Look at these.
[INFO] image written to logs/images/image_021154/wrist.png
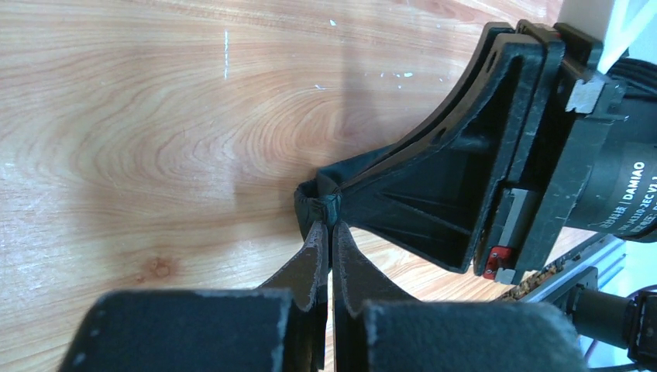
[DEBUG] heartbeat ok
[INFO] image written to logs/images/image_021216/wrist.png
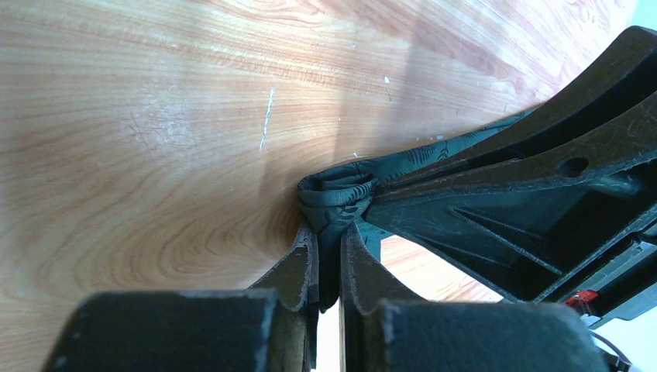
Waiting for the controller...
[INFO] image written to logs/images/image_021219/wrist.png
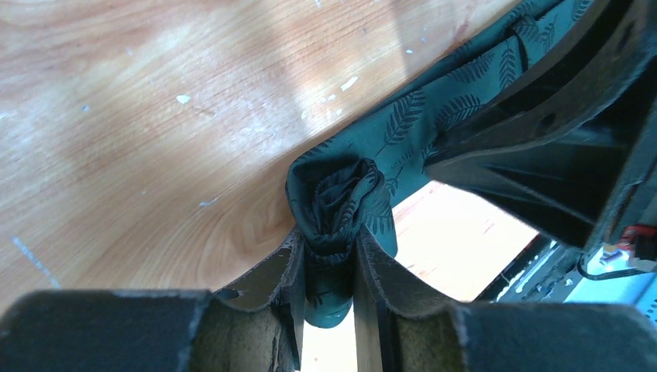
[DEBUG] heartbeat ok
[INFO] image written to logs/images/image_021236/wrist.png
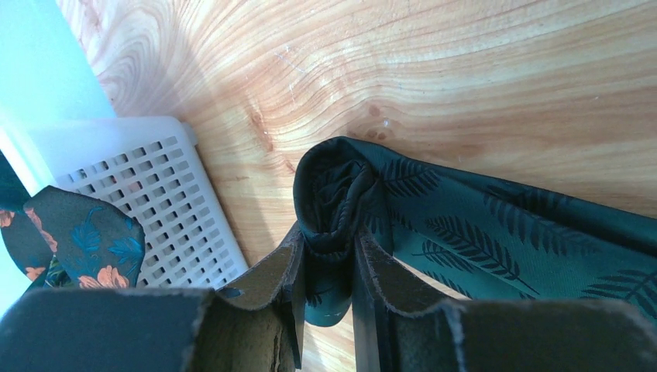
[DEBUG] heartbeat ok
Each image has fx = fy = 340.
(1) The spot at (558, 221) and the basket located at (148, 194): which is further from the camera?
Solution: The basket located at (148, 194)
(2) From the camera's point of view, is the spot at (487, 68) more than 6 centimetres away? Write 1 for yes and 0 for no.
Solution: 1
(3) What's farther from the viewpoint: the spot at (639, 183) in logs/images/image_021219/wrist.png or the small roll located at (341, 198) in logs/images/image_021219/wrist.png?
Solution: The small roll located at (341, 198) in logs/images/image_021219/wrist.png
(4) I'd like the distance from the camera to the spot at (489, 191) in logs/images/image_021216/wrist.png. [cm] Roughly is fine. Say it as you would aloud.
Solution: Thirteen centimetres
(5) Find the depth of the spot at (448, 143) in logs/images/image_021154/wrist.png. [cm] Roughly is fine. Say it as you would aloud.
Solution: Thirteen centimetres
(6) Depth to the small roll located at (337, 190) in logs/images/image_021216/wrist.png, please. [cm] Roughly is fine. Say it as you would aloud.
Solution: Thirteen centimetres
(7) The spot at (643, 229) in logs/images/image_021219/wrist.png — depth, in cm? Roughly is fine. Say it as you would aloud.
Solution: Twelve centimetres
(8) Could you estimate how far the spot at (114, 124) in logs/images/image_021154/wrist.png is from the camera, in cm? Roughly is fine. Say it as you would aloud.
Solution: Fourteen centimetres
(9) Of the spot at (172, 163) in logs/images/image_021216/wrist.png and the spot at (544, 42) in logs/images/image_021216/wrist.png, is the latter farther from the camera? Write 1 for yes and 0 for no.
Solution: 1
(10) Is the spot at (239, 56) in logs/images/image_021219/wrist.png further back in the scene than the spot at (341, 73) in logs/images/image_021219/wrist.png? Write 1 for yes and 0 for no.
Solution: 0
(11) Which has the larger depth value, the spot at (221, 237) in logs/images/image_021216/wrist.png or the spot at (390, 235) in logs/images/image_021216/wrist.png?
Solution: The spot at (390, 235) in logs/images/image_021216/wrist.png
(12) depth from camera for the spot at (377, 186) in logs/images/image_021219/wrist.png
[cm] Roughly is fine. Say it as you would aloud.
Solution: Fifteen centimetres
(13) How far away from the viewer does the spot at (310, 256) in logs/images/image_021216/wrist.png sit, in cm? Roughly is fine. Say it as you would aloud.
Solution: Ten centimetres
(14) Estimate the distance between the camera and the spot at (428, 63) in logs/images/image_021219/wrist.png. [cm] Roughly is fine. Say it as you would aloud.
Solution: Seventeen centimetres
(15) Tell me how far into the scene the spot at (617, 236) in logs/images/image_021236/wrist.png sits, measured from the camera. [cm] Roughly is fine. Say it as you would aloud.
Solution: Nine centimetres
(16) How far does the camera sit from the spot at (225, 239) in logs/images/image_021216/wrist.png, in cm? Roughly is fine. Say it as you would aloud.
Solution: Thirteen centimetres
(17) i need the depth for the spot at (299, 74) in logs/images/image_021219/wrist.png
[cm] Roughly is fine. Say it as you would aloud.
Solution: Fourteen centimetres
